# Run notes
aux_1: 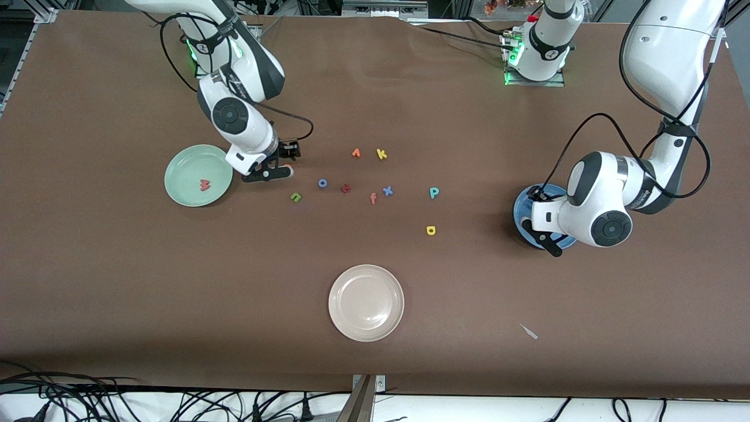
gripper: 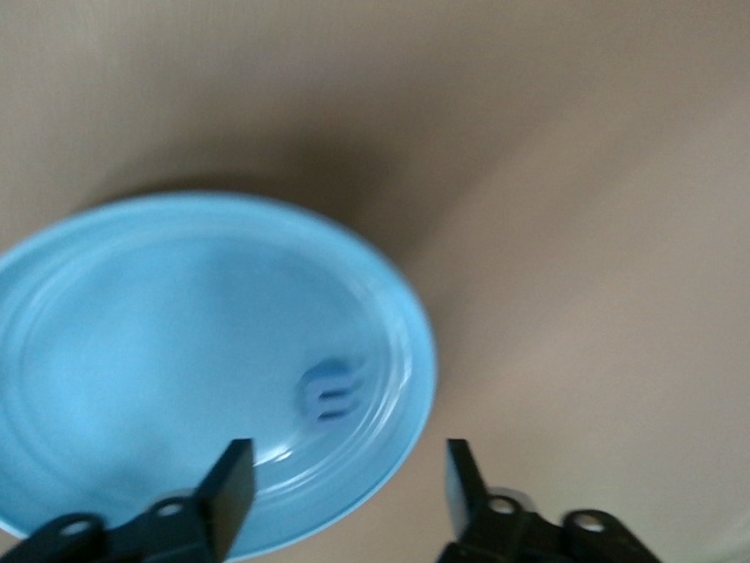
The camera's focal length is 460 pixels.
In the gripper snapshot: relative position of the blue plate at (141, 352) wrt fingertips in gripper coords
3.6 inches to the left, 1.2 inches up, 1.2 inches forward
